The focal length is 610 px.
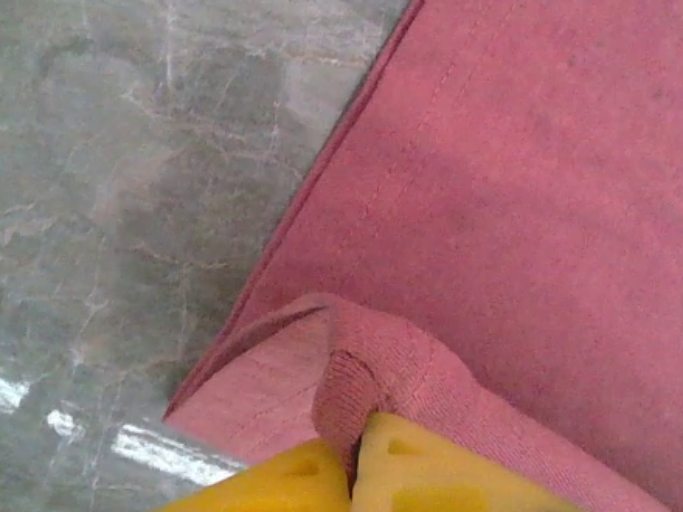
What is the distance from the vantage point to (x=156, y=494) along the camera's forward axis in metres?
0.171

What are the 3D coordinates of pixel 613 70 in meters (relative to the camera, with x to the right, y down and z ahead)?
(0.073, -0.050, 0.161)

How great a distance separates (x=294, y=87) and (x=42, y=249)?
0.240ft

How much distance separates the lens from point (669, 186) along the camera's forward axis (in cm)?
16.6

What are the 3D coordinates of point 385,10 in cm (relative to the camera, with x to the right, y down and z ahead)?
(1.1, -6.2, 14.9)

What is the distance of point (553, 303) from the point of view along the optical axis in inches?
6.53

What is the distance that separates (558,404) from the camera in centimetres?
16.9

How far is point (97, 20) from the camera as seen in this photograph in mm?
138

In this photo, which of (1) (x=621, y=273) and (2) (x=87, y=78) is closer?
(2) (x=87, y=78)

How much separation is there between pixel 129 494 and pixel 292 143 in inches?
4.14

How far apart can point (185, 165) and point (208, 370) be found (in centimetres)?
5.4

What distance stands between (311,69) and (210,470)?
11.2 cm

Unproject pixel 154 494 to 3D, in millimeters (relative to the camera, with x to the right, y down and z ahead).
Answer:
(-51, 65, 170)

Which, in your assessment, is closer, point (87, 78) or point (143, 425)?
point (87, 78)

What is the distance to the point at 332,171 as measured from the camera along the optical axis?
157 millimetres

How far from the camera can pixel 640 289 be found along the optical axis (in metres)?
0.168

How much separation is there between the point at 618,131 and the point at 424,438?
116 millimetres

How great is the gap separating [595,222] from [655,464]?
2.83 inches

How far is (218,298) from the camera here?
0.525 ft

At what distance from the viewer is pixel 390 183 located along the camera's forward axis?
0.520ft
